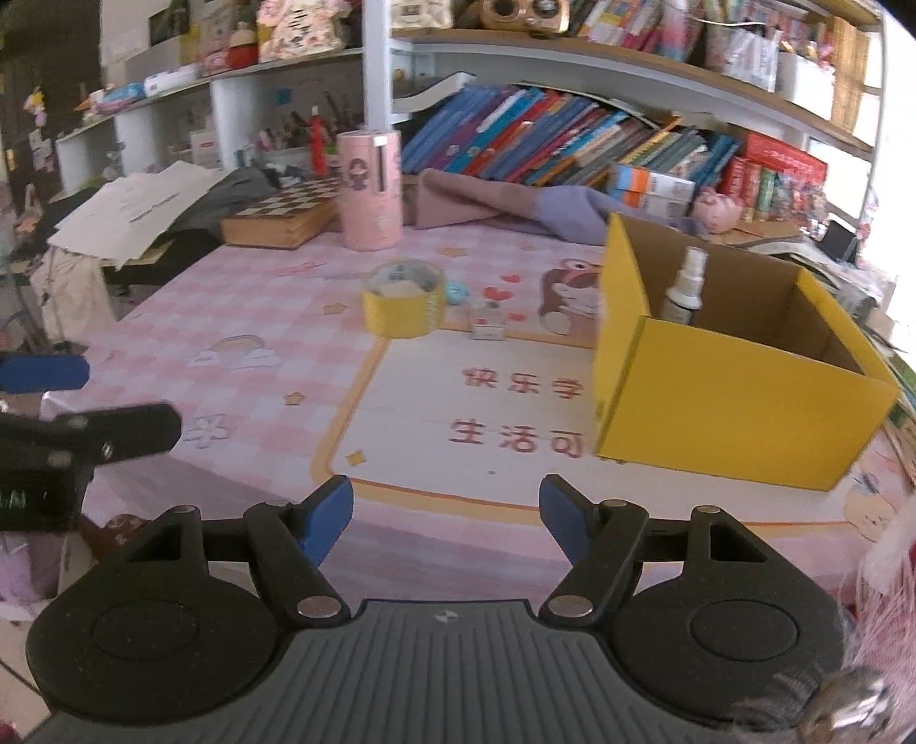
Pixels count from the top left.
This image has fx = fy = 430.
Determine whether the yellow tape roll is narrower than 4 cm. Answer yes or no.
No
Figure out whether the yellow cardboard box or the yellow tape roll is nearer the camera.
yellow cardboard box
